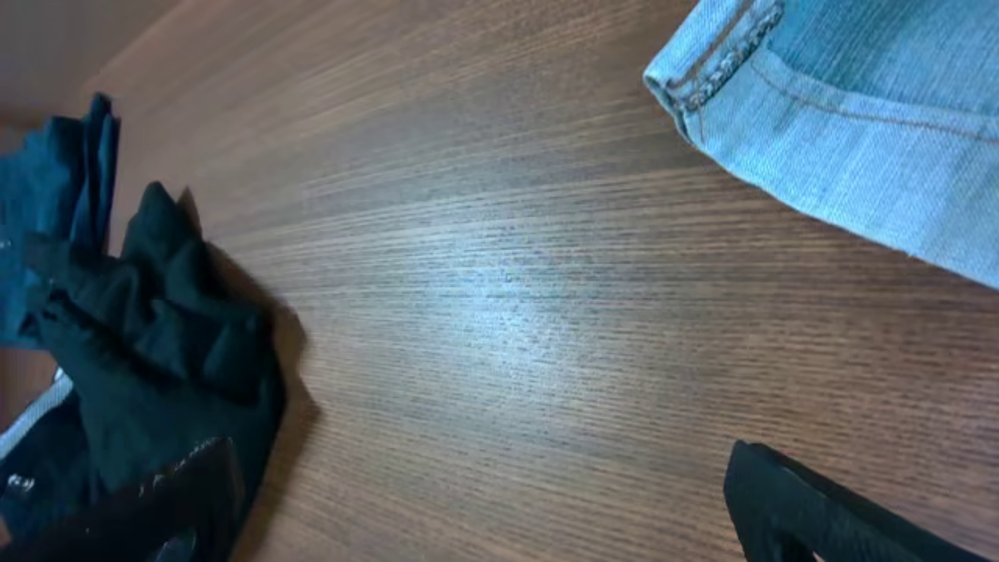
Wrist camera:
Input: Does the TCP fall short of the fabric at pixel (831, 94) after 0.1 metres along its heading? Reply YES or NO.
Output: NO
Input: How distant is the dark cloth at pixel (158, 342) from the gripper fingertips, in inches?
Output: 12 inches
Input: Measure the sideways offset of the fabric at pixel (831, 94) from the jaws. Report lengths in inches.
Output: 4 inches right
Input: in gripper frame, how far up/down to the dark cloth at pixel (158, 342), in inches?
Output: 4 inches down
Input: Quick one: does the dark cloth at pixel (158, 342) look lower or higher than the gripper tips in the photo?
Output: higher
